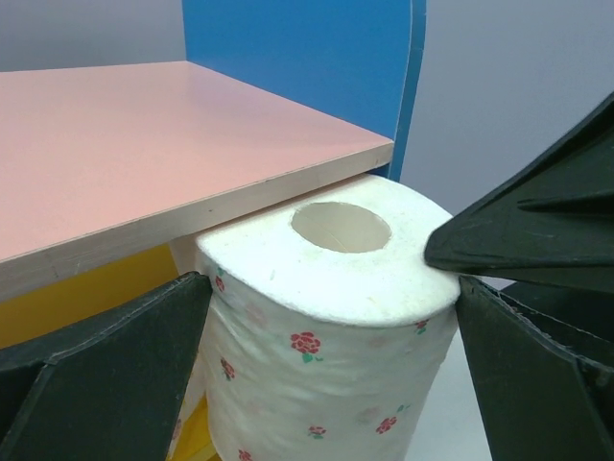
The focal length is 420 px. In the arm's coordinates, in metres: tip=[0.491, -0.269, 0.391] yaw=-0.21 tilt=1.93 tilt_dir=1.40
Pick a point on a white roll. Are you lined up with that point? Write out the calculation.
White roll: at (330, 326)
Going straight down, the gripper lands at: (329, 282)
Error right in the image: about 0.000 m
Error up in the image: about -0.031 m
Image right, in the arm's axes = (cos(yaw), sin(yaw)) = (cos(-0.21), sin(-0.21)) = (0.978, -0.208)
Image up, in the arm's axes = (-sin(yaw), cos(yaw)) = (0.208, 0.978)
Move = error right * image right + error up * image up = 0.000 * (0.978, -0.208) + (-0.031) * (0.208, 0.978) = (-0.006, -0.030) m
New position = tip + move = (0.491, -0.269) + (-0.006, -0.030) = (0.485, -0.299) m
Distance to move = sqrt((-0.006)^2 + (-0.030)^2) = 0.031 m
Lined up (within 0.02 m)? 0.031 >= 0.02, so no
